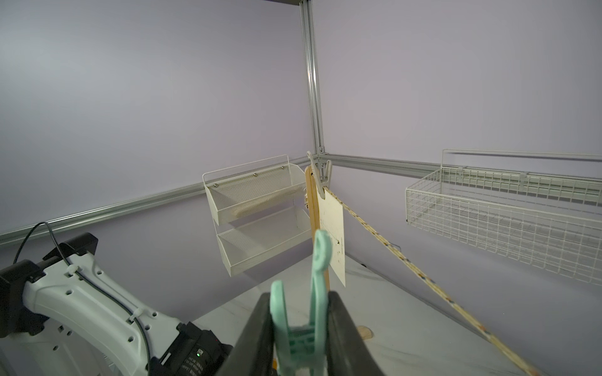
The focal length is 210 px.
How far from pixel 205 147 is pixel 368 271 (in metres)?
0.709

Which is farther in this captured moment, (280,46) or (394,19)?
(280,46)

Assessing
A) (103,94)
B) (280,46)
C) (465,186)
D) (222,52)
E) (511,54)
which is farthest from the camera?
(280,46)

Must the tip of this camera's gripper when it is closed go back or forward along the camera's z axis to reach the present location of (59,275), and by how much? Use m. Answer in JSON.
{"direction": "forward", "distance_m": 0.169}

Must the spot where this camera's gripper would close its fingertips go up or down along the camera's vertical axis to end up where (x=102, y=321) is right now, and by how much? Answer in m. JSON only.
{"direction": "down", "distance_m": 0.107}

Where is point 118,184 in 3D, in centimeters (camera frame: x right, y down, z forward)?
(-48.9, 0.2, 57.7)

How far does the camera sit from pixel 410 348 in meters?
0.525

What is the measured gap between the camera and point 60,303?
9.95 inches

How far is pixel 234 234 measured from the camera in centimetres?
74.9

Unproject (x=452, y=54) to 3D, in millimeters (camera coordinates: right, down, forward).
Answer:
(338, -262, 458)

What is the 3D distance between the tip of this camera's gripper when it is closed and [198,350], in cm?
27.8

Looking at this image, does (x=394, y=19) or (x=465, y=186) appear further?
(x=394, y=19)

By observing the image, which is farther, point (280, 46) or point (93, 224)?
point (280, 46)

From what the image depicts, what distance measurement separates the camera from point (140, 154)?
23.36 inches

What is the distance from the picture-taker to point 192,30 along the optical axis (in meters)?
0.614

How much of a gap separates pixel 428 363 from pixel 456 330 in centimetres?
13.0

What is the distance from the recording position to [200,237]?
70.8cm

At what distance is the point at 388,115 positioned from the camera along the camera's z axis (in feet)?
2.032

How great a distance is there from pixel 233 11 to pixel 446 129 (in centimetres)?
69.8

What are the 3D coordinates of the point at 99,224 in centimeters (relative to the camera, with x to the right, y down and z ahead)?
(-53.1, 10.3, 56.4)

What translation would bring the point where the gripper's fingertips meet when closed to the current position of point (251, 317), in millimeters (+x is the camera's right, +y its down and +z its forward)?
(-18, -4, -17)

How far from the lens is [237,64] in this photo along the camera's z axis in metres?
0.694

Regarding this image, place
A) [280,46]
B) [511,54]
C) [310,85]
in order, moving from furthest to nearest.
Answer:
[310,85], [280,46], [511,54]

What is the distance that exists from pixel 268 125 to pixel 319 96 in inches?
9.48

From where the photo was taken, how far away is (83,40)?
501 millimetres

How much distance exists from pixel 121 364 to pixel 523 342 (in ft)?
2.525

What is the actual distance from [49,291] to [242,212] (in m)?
0.405
